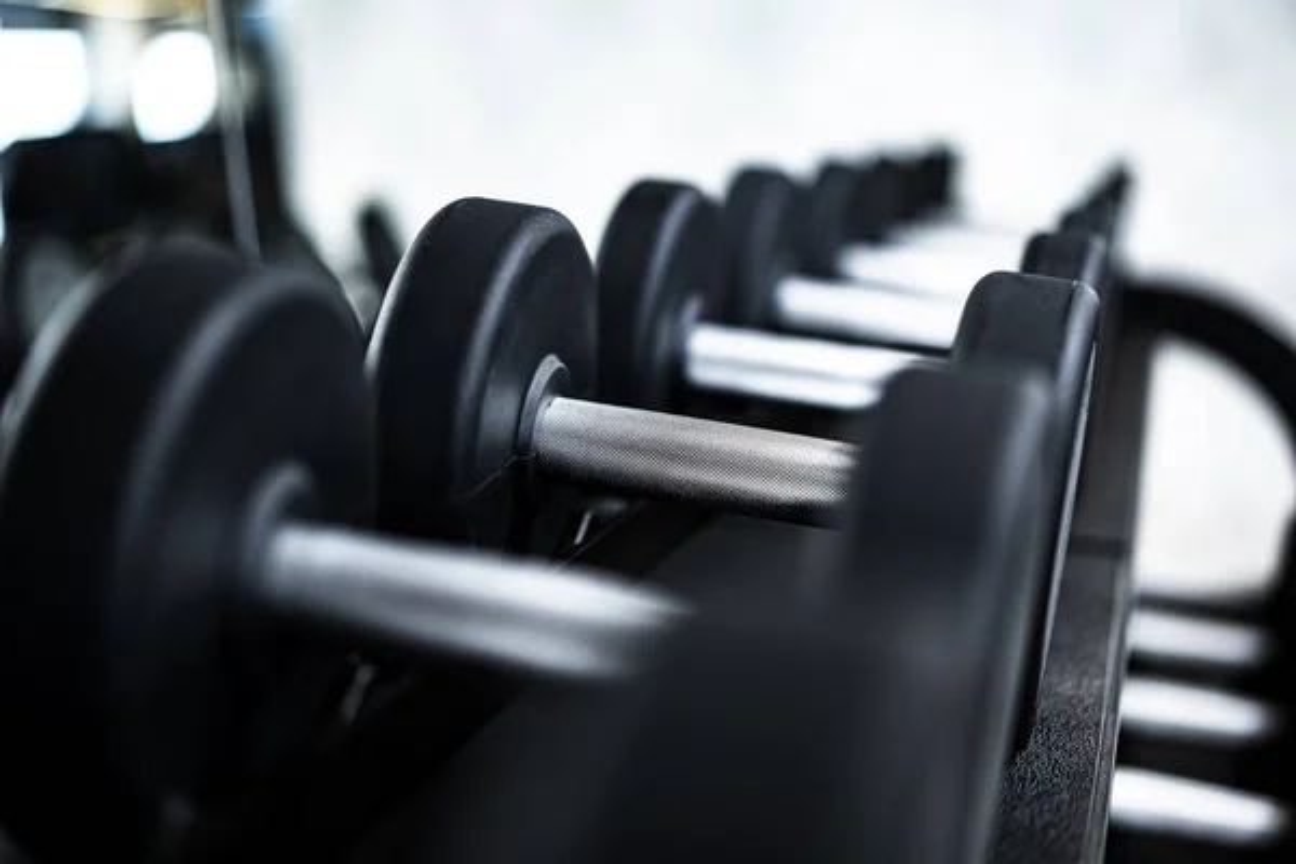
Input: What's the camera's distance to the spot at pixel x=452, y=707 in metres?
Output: Roughly 0.721 m
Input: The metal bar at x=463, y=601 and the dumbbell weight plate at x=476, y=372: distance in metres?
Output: Roughly 0.131 m
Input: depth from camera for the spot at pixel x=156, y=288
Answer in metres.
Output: Roughly 0.607 m
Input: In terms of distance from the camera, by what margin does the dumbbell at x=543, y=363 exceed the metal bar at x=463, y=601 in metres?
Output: Roughly 0.168 m
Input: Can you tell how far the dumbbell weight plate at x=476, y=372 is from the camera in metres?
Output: Roughly 0.732 m
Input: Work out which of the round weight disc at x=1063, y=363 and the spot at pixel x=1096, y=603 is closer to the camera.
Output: The round weight disc at x=1063, y=363
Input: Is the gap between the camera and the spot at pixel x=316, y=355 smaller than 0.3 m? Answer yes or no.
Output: No
